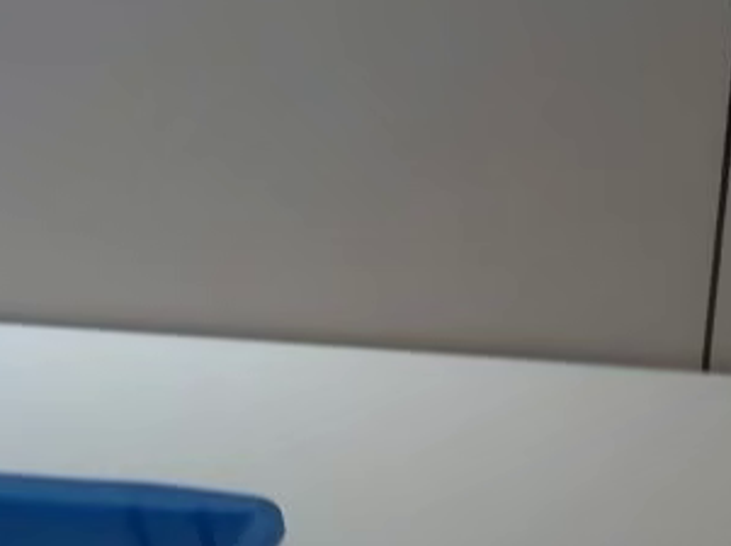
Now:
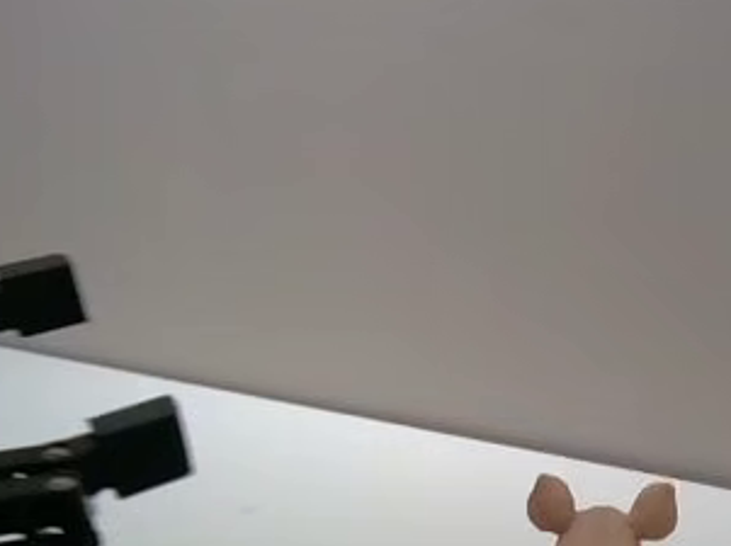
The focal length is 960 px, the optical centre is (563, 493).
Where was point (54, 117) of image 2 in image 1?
out of view
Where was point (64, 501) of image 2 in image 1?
out of view
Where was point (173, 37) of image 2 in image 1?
out of view
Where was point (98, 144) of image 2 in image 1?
out of view
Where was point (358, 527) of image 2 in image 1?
out of view
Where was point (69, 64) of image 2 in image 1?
out of view
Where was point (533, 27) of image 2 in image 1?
out of view
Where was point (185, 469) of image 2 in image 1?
out of view
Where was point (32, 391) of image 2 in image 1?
out of view
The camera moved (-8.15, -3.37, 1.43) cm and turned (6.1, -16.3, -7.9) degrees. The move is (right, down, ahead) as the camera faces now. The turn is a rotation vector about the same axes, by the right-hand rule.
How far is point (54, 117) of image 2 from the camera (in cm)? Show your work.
Match in image 1: out of view, so can't triangulate
Estimated depth ≈ 68.3 cm
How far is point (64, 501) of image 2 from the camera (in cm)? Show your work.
Match in image 1: out of view, so can't triangulate
Estimated depth ≈ 19.5 cm
